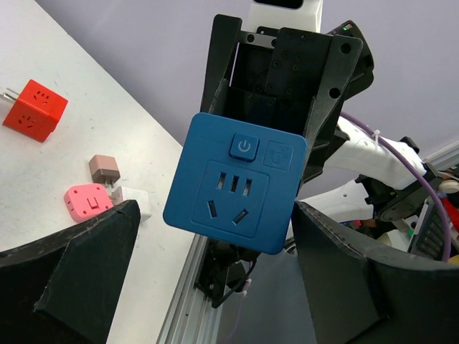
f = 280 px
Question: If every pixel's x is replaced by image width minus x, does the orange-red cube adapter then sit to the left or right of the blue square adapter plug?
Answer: right

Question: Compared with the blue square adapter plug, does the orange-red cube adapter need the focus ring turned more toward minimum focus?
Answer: no

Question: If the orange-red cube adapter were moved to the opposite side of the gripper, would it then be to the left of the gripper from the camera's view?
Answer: no

